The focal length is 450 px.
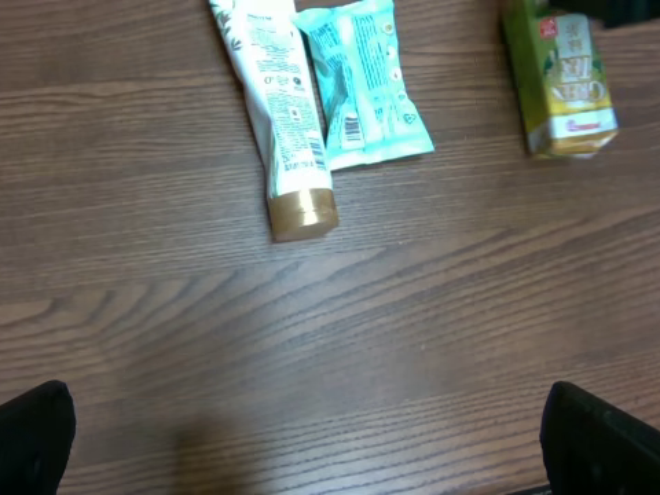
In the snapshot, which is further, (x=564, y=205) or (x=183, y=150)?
(x=564, y=205)

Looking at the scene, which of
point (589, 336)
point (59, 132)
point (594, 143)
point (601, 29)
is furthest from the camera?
point (601, 29)

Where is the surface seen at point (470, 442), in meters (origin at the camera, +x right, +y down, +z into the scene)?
(0.110, 0.152, 0.356)

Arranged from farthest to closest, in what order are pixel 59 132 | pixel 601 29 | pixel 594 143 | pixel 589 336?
pixel 601 29 > pixel 589 336 > pixel 594 143 > pixel 59 132

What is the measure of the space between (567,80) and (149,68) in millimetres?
320

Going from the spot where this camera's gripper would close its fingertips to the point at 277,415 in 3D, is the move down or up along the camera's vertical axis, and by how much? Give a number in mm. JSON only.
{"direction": "down", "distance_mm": 92}

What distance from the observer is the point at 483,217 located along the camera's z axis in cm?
37.7

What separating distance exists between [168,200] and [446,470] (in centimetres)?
29.9

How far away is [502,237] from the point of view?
378 millimetres

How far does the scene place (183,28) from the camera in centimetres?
35.1

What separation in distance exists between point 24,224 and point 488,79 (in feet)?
1.285

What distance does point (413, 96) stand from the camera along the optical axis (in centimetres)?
37.8

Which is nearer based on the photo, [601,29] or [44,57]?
[44,57]

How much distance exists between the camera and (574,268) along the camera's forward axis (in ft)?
1.266

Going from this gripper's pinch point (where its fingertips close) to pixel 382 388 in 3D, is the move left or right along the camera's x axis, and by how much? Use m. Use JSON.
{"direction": "right", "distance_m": 0.048}

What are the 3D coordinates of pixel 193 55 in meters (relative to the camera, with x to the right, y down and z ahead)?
(-0.110, -0.153, 0.349)

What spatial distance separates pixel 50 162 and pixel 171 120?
0.096 meters

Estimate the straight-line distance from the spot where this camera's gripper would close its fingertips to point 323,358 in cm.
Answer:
25.3

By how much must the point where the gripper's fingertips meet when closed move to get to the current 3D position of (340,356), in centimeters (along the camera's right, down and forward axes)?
(1.5, 5.0, 25.0)

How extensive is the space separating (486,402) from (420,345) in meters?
0.070

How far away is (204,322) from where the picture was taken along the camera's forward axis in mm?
329

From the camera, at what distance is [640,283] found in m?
0.395

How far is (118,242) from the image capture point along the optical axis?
325 millimetres

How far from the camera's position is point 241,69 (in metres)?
0.318

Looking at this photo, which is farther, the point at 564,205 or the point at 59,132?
the point at 564,205

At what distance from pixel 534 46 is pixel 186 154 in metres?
0.281

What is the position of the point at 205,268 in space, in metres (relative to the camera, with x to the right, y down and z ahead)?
(-0.095, 0.016, 0.334)
